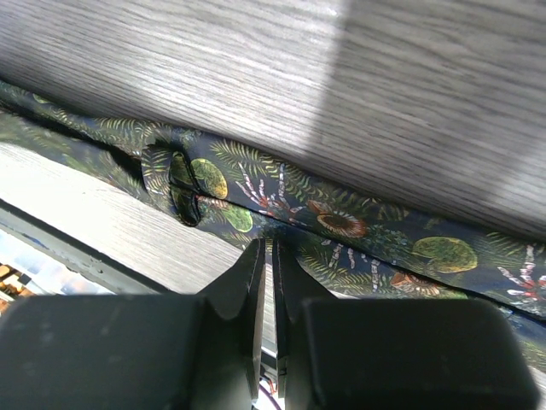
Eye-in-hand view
Question: Need the farther of pixel (x=254, y=76) and pixel (x=91, y=74) from the camera.
Answer: Pixel (x=91, y=74).

Question: Need the farther of pixel (x=71, y=307) and pixel (x=336, y=280) from the camera.
Answer: Pixel (x=336, y=280).

Question: Need the farther of pixel (x=507, y=47) and pixel (x=108, y=193) from the camera.
Answer: Pixel (x=108, y=193).

